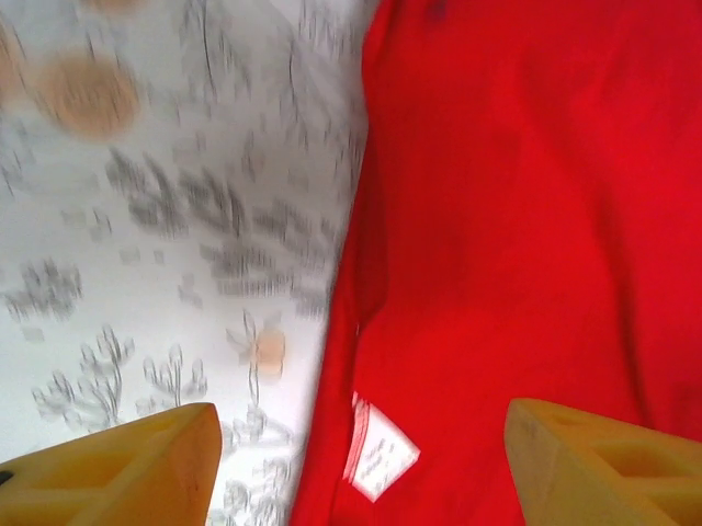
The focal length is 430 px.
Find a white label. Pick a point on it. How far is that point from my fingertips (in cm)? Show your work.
Where the fingertips would meet: pixel (362, 419), depth ≈ 9.4 cm
White label: pixel (378, 458), depth ≈ 16.5 cm
Forward = object depth - fingertip depth = 16.5 - 9.4 = 7.1 cm
Right of the fingertips ≈ 0.8 cm
Down from the fingertips ≈ 4.1 cm
Straight-line distance = sqrt(forward^2 + right^2 + down^2) = sqrt(7.1^2 + 0.8^2 + 4.1^2) = 8.2 cm
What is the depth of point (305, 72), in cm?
15.7
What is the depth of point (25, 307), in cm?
13.7
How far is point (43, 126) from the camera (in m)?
0.14
